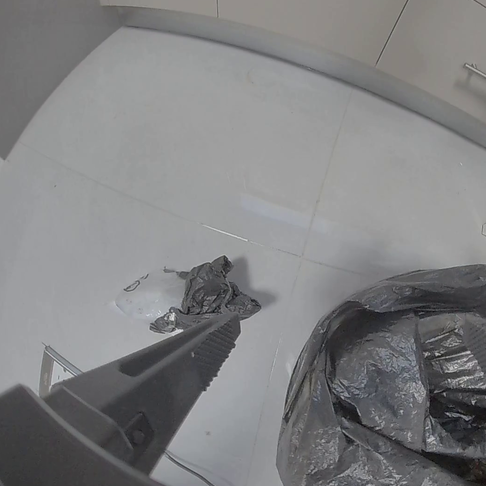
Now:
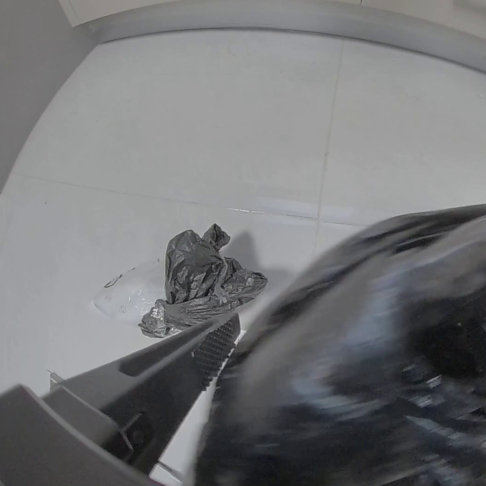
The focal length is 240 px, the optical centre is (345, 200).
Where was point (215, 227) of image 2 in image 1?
[224, 258]
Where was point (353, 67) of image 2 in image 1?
[356, 120]
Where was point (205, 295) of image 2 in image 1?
[213, 311]
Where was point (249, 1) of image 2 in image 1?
[277, 36]
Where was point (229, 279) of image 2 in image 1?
[231, 301]
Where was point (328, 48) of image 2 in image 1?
[337, 95]
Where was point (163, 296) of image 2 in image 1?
[177, 306]
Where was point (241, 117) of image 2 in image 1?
[251, 152]
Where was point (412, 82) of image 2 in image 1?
[403, 143]
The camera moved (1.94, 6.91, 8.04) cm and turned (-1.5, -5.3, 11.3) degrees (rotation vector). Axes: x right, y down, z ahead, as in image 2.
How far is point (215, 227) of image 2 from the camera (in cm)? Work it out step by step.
Match in image 1: (224, 258)
Lens distortion: too large to triangulate
Depth ≈ 23.1 cm
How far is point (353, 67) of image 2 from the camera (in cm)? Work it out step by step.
Match in image 1: (356, 120)
Lens distortion: too large to triangulate
Depth ≈ 46.6 cm
